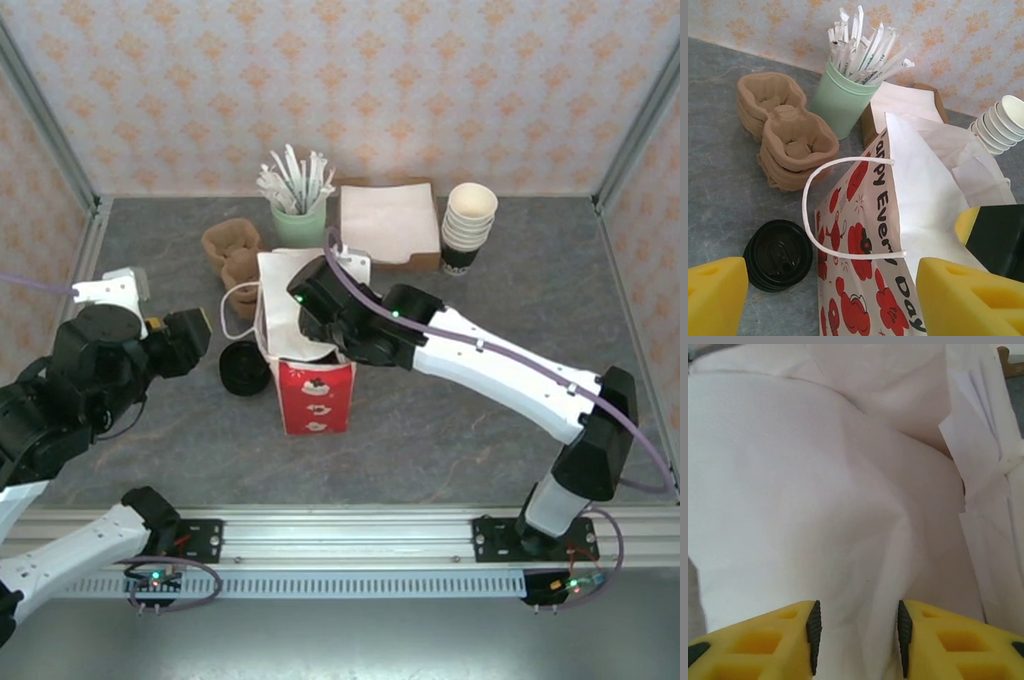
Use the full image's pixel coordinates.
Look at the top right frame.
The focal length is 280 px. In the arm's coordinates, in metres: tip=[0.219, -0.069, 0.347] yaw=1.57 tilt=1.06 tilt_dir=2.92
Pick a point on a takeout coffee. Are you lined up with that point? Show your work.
Takeout coffee: at (780, 253)
Going straight down, the gripper lands at: (740, 325)
Gap right in the image ~ 0.035 m
Gap up in the image ~ 0.086 m
Image right, in the arm's axes = (cos(yaw), sin(yaw)) = (cos(1.57), sin(1.57)) = (0.001, 1.000)
Image up, in the arm's axes = (-sin(yaw), cos(yaw)) = (-1.000, 0.001)
Move = gap right * image right + gap up * image up = 0.035 * (0.001, 1.000) + 0.086 * (-1.000, 0.001) = (-0.086, 0.035) m
Target = tip + move = (0.219, -0.069) + (-0.086, 0.035) = (0.133, -0.034) m
Length of the move = sqrt((-0.086)**2 + 0.035**2) = 0.093 m
Lined up (within 0.02 m)? 0.093 >= 0.02, so no
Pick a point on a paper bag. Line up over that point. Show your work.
Paper bag: at (868, 245)
Going straight down, the gripper lands at: (740, 325)
Gap right in the image ~ 0.084 m
Gap up in the image ~ 0.054 m
Image right, in the arm's axes = (cos(yaw), sin(yaw)) = (cos(1.57), sin(1.57)) = (0.001, 1.000)
Image up, in the arm's axes = (-sin(yaw), cos(yaw)) = (-1.000, 0.001)
Move = gap right * image right + gap up * image up = 0.084 * (0.001, 1.000) + 0.054 * (-1.000, 0.001) = (-0.054, 0.084) m
Target = tip + move = (0.219, -0.069) + (-0.054, 0.084) = (0.165, 0.015) m
Length of the move = sqrt((-0.054)**2 + 0.084**2) = 0.100 m
Already lined up (within 0.02 m)? 0.100 >= 0.02, so no
